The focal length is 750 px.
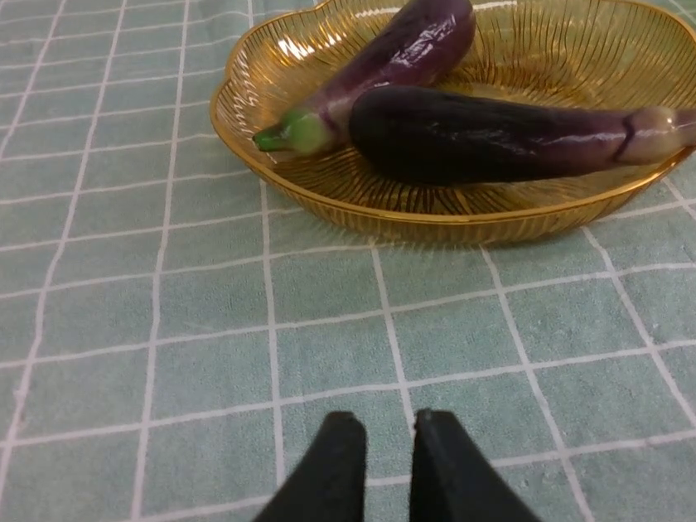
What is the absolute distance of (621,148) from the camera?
304mm

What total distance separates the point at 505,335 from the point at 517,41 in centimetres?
23.7

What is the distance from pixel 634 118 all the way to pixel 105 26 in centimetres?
39.5

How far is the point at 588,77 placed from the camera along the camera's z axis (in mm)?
432

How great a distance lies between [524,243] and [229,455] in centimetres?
15.6

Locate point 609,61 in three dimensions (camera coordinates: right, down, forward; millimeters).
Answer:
(149, -113, 426)

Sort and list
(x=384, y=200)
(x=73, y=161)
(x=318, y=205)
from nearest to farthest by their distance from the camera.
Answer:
(x=318, y=205) → (x=384, y=200) → (x=73, y=161)

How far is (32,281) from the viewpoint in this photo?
1.117ft

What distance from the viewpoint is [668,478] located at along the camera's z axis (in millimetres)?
237

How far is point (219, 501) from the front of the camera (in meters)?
0.246

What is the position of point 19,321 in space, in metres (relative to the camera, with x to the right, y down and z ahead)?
(-0.138, 0.025, 0.321)

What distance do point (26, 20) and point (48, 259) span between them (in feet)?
0.973

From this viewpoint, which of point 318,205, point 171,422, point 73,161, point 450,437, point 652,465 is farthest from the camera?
point 73,161

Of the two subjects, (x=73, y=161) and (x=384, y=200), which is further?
(x=73, y=161)

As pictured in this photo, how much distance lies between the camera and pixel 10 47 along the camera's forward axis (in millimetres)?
534

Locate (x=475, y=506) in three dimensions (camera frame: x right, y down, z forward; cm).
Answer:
(1.5, 2.8, 8.4)

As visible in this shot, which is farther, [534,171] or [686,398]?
[534,171]

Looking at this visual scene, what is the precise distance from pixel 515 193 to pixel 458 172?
4.4cm

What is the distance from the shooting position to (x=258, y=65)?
0.414 m

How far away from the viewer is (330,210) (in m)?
0.312

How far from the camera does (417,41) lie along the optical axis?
403mm

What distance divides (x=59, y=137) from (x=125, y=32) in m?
0.138

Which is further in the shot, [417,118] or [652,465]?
[417,118]
